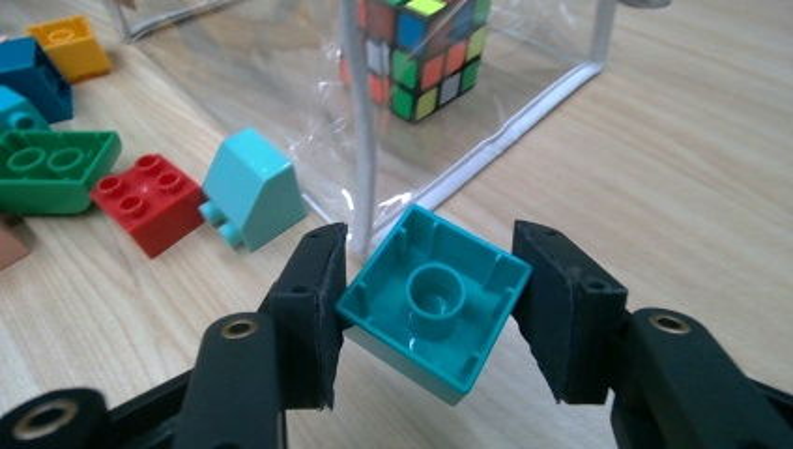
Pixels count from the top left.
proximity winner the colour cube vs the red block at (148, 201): the red block
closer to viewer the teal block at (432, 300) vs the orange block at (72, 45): the teal block
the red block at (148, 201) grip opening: 3.0 cm
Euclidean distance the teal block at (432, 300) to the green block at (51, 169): 17.0 cm
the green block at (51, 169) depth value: 16.5 cm
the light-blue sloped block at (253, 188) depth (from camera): 15.3 cm
